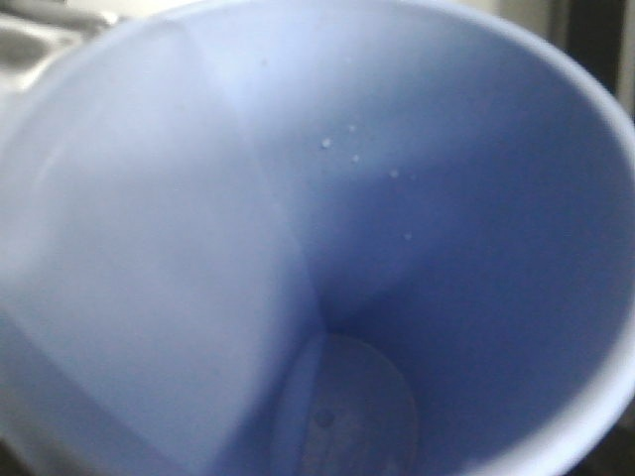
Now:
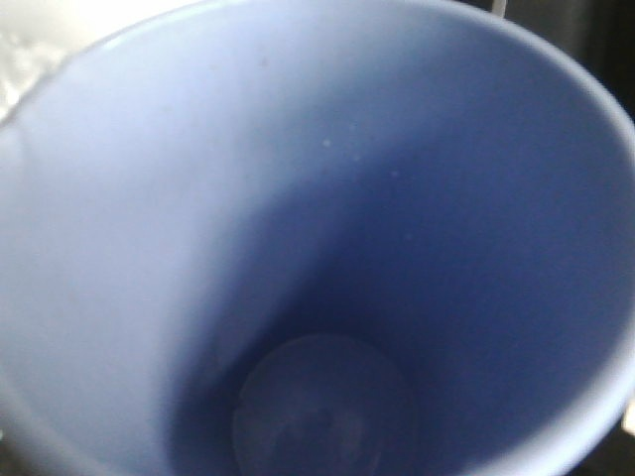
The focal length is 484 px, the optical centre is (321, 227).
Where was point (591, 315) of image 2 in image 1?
on the gripper
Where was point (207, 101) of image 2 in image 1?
out of view
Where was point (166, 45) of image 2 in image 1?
out of view
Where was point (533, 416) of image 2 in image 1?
on the gripper
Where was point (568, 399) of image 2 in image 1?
on the gripper
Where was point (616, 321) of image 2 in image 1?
on the gripper
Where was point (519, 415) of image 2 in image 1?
on the gripper
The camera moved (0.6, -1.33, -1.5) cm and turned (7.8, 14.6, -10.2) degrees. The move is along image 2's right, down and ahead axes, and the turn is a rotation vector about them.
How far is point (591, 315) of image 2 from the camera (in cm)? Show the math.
In image 1: it moves with the camera, so can't triangulate
Depth by eye ≈ 6.5 cm
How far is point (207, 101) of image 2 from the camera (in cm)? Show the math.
In image 1: out of view, so can't triangulate
Depth by eye ≈ 10.1 cm
